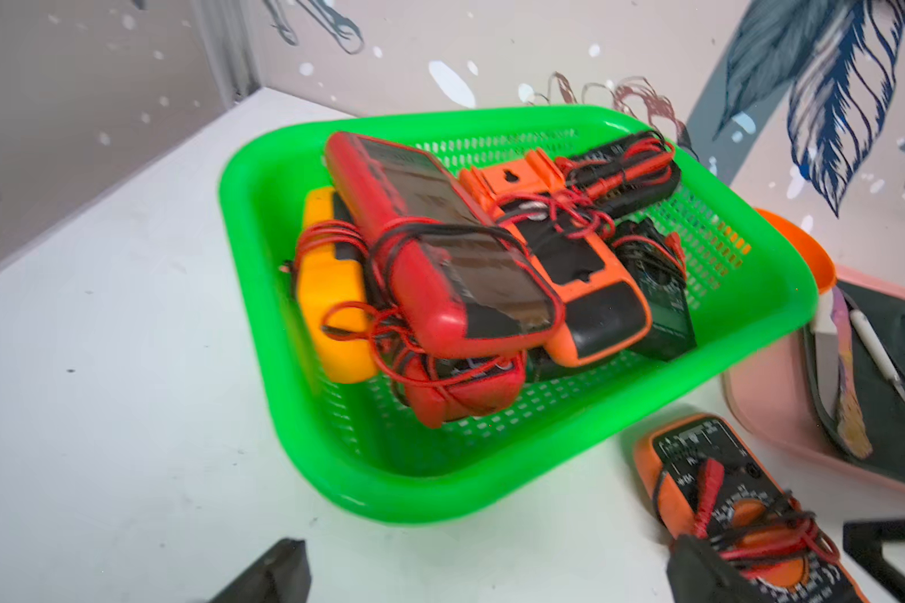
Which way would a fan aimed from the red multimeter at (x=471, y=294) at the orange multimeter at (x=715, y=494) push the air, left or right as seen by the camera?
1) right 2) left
1)
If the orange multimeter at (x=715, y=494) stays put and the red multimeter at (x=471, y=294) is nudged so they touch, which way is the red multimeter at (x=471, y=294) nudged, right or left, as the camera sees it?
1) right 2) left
1)
